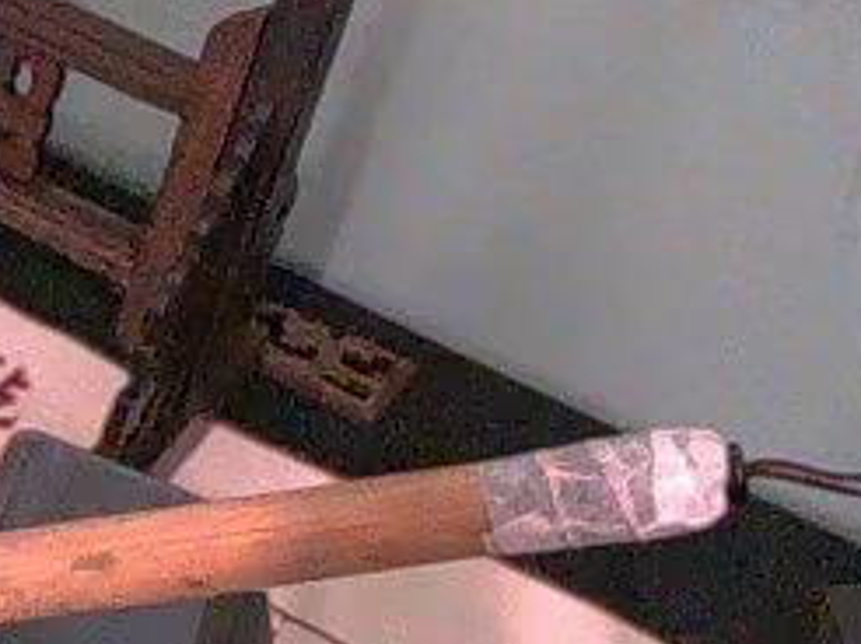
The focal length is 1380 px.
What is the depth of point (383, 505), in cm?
18.9
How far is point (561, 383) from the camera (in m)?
0.452
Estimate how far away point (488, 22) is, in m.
0.416
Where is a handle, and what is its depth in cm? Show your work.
Location: (614, 491)
Opposite edges: (328, 488), (340, 574)
Size in pixels = √((340 − 328)² + (574 − 488)²) = 87 px
True size ≈ 1.2 cm
Distance from the camera = focal length × true size / size in pixels = 1380 × 1.2 / 87 = 19.0 cm
